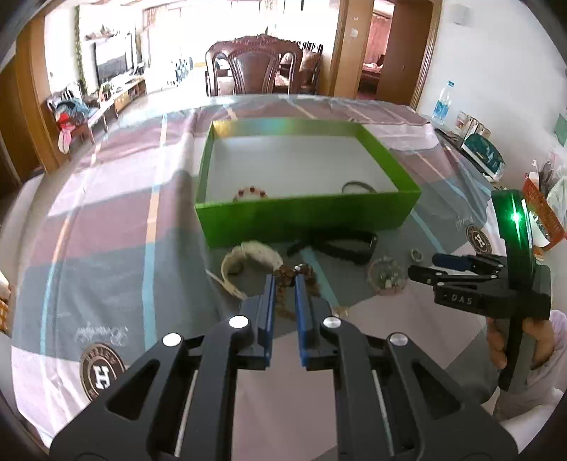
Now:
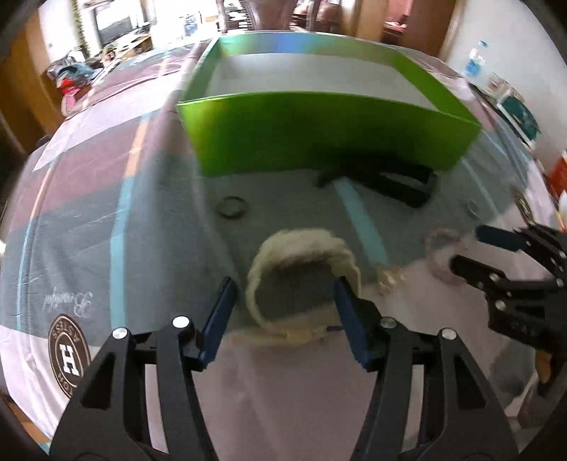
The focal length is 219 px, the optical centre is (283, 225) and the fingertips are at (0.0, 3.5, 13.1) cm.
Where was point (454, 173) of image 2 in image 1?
[402, 229]
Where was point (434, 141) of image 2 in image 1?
[378, 213]
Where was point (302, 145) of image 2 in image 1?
[277, 228]
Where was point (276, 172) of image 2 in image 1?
[259, 245]
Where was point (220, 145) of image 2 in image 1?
[221, 230]
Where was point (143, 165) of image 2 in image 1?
[161, 235]
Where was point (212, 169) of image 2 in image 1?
[214, 243]
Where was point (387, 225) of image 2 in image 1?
[337, 280]
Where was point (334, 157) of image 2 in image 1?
[301, 230]
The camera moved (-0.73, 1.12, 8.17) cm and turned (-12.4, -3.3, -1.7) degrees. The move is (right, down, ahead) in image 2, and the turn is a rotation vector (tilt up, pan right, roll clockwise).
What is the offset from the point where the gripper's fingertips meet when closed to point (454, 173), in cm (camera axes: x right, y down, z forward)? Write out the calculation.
Match in image 1: (402, 229)
Lens distortion: too large to triangulate
Depth by eye ≈ 19.7 cm
Right of the camera ≈ 20.5 cm
Down from the camera ≈ -6.3 cm
Offset = (right, down, depth) − fingertips = (20.5, -6.3, 19.7) − (0.0, 3.5, 13.1) = (20.5, -9.8, 6.6) cm
If I closed now, would that point be between the fingertips? no
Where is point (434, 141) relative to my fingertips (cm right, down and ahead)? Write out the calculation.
Match in image 1: (378, 213)
Lens distortion: too large to triangulate
Depth by eye ≈ 15.4 cm
Right of the camera ≈ 13.8 cm
Down from the camera ≈ -7.7 cm
Offset = (right, down, depth) − fingertips = (13.8, -7.7, 15.4) − (0.0, 3.5, 13.1) = (13.8, -11.2, 2.3) cm
If I closed now, would that point be between the fingertips? no
